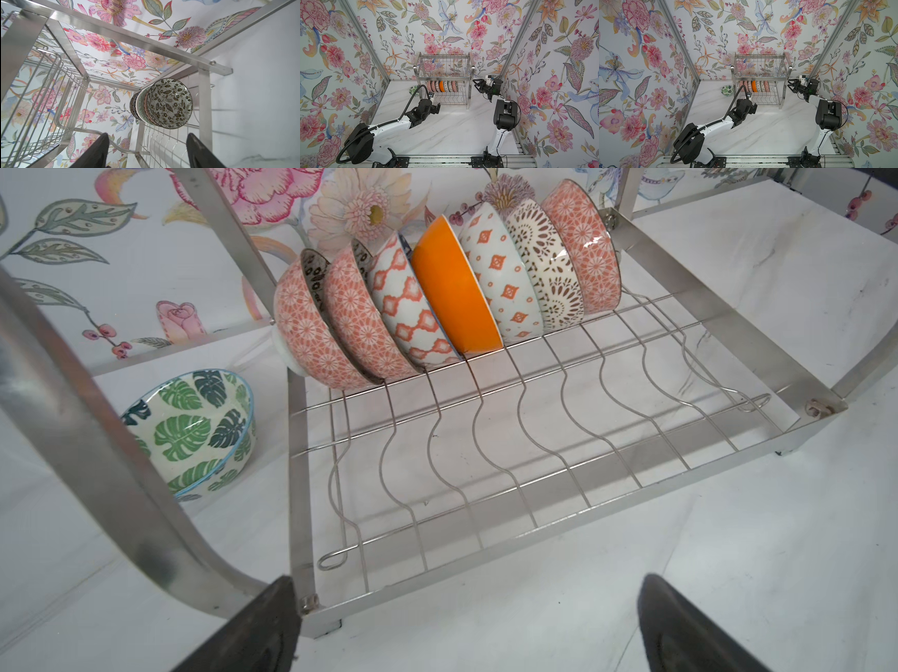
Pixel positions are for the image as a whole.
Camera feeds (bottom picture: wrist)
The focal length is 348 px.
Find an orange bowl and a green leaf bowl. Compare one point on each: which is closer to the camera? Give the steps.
Orange bowl: at (456, 286), depth ≈ 25.3 cm
Green leaf bowl: at (193, 431), depth ≈ 33.2 cm
Comparison: 25.3 < 33.2
Closer: orange bowl
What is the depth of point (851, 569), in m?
0.233
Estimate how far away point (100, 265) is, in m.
0.382
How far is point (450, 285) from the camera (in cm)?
25.4
